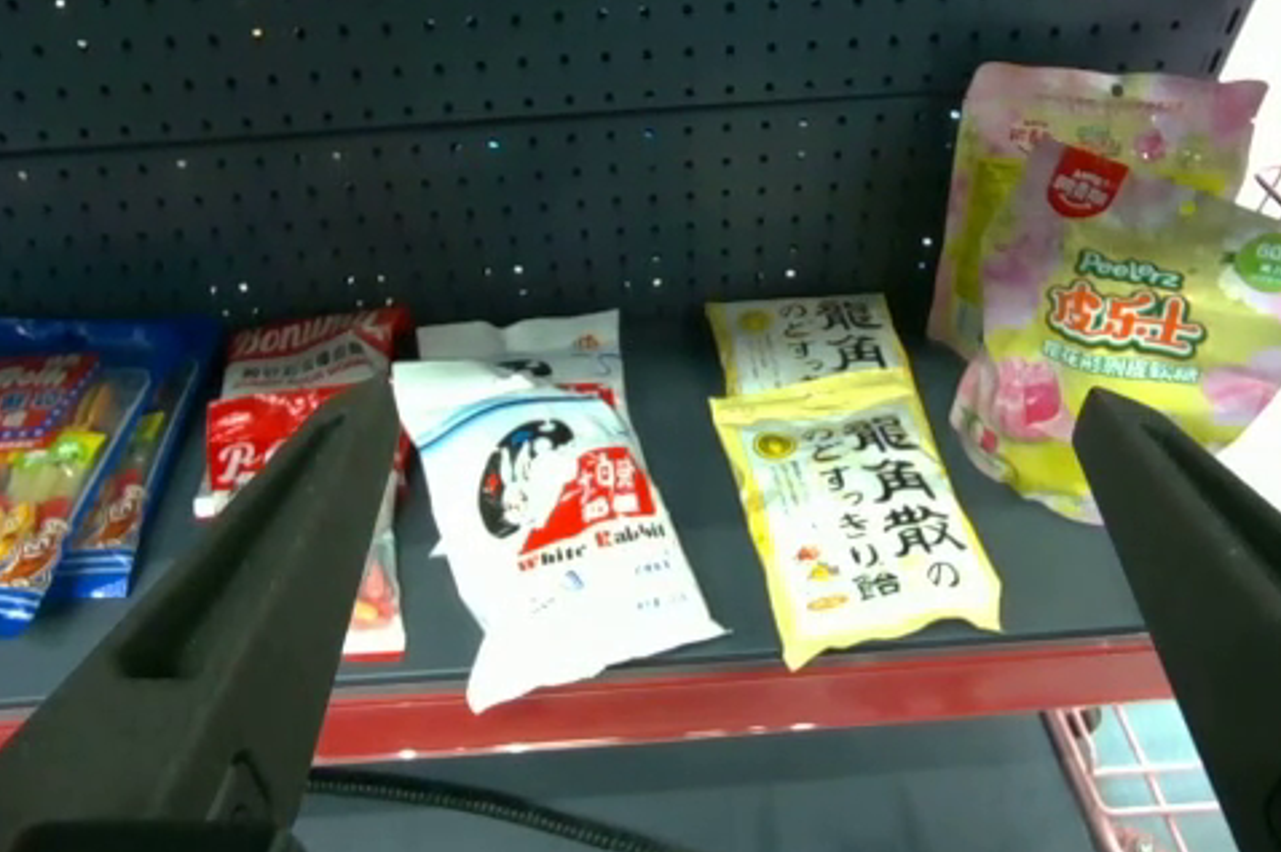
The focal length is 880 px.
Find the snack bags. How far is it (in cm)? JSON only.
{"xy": [545, 518], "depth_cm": 46.1}
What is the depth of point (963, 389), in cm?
53.7
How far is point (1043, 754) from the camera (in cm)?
78.7
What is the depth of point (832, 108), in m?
0.531
